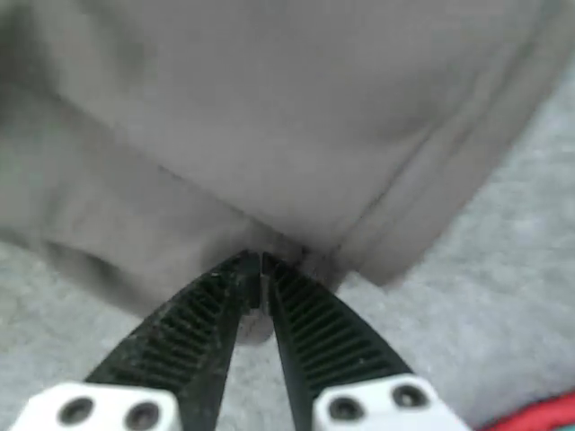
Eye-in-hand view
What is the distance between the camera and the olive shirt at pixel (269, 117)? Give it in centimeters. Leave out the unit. 13.7
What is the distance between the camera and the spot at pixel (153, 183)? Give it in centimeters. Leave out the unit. 14.9
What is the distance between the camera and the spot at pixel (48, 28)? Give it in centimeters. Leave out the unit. 12.9
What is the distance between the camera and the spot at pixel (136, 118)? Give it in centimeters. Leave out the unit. 14.0
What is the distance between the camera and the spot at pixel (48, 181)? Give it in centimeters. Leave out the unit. 14.7
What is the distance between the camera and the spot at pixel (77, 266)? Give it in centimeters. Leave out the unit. 16.1
